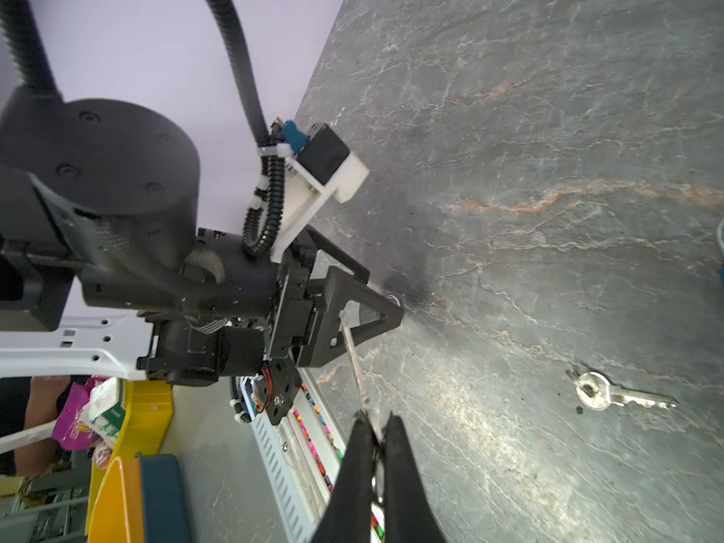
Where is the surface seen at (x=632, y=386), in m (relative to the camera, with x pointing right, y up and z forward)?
(0.151, -0.060, 0.165)

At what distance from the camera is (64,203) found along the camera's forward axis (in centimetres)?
12.0

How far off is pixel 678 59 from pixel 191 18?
62.1 centimetres

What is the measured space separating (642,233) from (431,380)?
174 millimetres

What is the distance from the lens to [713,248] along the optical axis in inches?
5.96

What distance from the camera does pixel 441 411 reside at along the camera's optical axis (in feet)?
0.802

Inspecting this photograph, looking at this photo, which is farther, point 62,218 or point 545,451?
point 545,451

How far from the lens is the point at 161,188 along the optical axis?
135 millimetres

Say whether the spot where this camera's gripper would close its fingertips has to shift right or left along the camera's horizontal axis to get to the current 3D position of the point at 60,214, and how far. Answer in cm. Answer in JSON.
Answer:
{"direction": "left", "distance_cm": 12.3}

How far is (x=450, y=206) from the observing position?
277 millimetres

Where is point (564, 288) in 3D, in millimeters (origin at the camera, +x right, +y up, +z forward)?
(136, -10, 198)

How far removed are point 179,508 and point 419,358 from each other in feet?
1.748

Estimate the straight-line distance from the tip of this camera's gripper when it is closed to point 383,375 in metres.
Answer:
0.206

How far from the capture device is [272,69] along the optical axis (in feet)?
1.863

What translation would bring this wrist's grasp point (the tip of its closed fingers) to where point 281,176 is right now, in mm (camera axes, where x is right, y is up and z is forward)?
(-53, 103, 94)

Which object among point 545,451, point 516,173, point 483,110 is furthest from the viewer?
point 483,110

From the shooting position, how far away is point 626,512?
15.8cm

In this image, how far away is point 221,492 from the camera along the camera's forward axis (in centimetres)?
47.4

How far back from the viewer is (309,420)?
0.364 m

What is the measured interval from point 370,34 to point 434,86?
19.6 centimetres

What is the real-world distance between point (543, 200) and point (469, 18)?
21.9 centimetres

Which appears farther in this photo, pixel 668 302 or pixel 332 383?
pixel 332 383

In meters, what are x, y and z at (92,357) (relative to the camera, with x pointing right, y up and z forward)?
(-0.272, -0.081, 0.325)

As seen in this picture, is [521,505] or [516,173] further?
[516,173]

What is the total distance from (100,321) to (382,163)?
345mm

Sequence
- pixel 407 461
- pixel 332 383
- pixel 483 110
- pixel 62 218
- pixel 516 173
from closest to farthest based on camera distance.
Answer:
pixel 407 461 < pixel 62 218 < pixel 516 173 < pixel 483 110 < pixel 332 383

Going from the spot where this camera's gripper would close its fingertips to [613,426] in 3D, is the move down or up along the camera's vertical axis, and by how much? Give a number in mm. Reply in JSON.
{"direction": "down", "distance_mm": 34}
